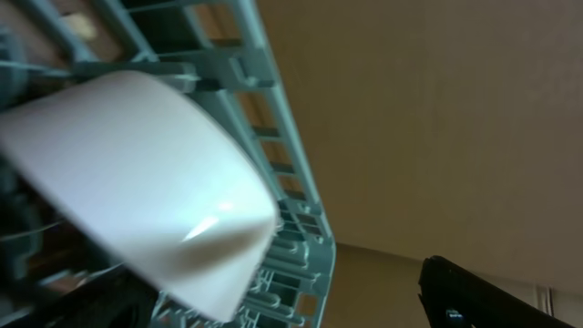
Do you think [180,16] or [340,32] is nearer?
[180,16]

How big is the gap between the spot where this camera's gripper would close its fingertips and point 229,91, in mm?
150

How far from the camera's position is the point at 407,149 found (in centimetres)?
35.0

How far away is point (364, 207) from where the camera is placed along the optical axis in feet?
1.652

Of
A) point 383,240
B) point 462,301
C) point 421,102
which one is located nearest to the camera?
point 462,301

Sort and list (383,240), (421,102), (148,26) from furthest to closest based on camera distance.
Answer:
(383,240) > (421,102) > (148,26)

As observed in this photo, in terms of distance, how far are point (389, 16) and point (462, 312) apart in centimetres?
22.5

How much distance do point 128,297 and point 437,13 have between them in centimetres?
25.7

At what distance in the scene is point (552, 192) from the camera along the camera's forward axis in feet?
1.081

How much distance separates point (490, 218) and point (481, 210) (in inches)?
0.95

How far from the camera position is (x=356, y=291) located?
64.3 centimetres

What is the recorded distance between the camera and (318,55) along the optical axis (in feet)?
0.933

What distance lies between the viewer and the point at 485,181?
1.156 feet

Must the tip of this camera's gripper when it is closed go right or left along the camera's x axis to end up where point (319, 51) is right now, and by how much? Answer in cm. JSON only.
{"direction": "right", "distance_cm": 2.9}

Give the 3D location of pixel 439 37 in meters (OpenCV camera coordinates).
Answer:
(0.120, -0.100, 0.234)

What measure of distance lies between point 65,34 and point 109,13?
3.2 centimetres

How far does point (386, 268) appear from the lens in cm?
65.1

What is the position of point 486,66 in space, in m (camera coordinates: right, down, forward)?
(0.162, -0.079, 0.240)

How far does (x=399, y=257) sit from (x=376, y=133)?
42.1cm

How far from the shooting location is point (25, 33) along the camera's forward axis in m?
0.144

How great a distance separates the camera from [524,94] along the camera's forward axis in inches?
9.77

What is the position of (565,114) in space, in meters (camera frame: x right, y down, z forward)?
(0.236, -0.041, 0.251)

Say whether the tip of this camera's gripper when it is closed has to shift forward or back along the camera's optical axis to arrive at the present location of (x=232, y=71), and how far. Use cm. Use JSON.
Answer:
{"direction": "forward", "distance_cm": 10.0}

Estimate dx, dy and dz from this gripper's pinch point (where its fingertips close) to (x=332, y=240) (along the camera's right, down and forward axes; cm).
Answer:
(5.9, 7.3, 31.1)

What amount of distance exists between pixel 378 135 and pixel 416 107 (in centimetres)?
6.0

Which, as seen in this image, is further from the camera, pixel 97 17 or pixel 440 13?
pixel 440 13
